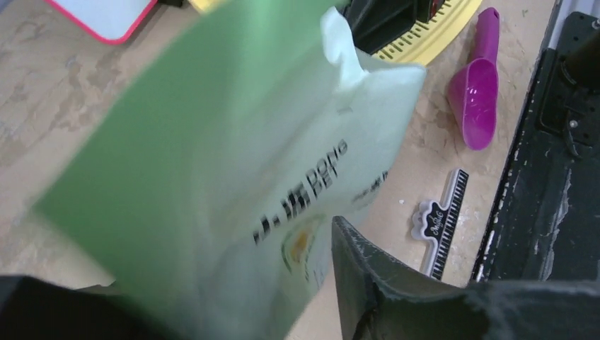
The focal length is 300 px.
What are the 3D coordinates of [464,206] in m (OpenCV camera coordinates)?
(0.185, 0.039, 0.349)

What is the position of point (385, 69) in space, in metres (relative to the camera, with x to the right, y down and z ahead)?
(0.041, -0.052, 0.152)

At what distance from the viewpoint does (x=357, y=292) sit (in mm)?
79

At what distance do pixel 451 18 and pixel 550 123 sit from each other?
0.190 metres

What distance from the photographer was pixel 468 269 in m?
0.328

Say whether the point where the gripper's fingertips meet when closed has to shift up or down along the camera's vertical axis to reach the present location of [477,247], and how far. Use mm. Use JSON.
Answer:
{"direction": "down", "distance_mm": 58}

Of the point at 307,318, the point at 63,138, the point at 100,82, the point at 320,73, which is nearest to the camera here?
the point at 320,73

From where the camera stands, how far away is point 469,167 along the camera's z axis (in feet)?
1.193

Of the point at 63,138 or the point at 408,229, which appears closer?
the point at 408,229

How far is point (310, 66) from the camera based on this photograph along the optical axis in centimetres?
13.2

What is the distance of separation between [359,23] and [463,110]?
185 mm

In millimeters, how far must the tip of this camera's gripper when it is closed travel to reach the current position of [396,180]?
239

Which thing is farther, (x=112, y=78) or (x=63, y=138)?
(x=112, y=78)

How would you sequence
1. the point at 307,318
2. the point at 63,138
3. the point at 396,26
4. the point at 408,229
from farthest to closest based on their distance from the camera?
the point at 63,138 → the point at 408,229 → the point at 307,318 → the point at 396,26

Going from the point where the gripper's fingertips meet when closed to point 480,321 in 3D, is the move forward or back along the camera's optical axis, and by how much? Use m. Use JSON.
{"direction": "back", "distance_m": 0.117}

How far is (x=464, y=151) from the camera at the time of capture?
0.370 metres

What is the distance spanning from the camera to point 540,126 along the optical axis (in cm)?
37.3

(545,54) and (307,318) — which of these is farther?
(545,54)

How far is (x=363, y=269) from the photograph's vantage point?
0.082 m

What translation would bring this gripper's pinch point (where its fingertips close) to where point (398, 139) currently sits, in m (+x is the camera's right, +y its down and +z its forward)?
(0.063, -0.045, 0.030)

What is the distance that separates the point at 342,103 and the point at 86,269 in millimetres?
334

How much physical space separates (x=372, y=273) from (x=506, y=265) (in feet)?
1.070

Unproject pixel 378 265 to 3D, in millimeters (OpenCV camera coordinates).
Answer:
(21, 26, 86)

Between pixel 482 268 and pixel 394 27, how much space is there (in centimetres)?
26.6

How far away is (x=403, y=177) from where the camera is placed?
358 millimetres

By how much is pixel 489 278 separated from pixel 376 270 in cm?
31.1

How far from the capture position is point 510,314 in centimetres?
3.1
